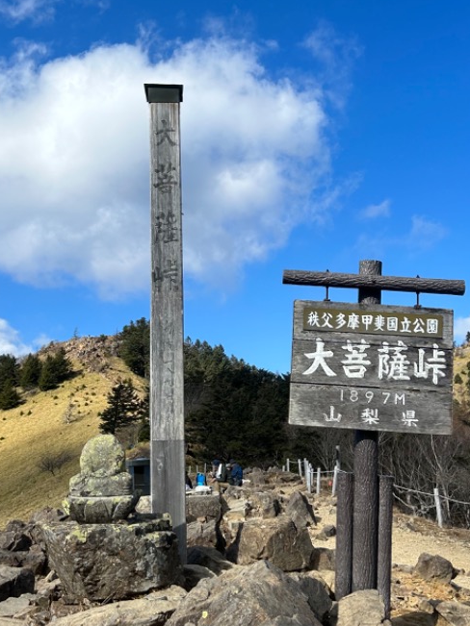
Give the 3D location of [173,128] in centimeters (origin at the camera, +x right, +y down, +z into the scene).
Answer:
(-100, -300, 1042)

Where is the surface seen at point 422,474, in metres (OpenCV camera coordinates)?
(8.64, 7.39, 31.10)

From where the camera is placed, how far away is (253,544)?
10792 mm

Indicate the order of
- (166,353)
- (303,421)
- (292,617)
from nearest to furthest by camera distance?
(292,617) < (303,421) < (166,353)

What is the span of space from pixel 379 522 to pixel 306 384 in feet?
6.00

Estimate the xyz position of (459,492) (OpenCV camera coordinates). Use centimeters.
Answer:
(992, 787, 2983)

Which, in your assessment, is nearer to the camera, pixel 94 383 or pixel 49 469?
pixel 49 469

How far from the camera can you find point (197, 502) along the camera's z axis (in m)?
14.7

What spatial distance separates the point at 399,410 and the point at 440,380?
59 cm

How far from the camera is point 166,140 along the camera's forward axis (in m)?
10.4

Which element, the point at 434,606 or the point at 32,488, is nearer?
the point at 434,606

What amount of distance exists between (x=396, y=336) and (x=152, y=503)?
436 cm

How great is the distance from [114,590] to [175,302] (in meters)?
4.10

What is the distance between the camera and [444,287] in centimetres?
779

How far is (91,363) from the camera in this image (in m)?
59.2

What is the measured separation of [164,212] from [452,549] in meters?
10.5

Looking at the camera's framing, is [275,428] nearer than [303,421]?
No

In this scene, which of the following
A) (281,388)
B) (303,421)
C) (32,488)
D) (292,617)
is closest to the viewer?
(292,617)

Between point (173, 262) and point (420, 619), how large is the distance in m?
5.76

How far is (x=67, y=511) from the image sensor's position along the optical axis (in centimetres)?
817

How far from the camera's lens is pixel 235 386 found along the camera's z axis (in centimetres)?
4972

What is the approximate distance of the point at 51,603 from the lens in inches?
308

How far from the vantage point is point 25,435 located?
44.4 metres
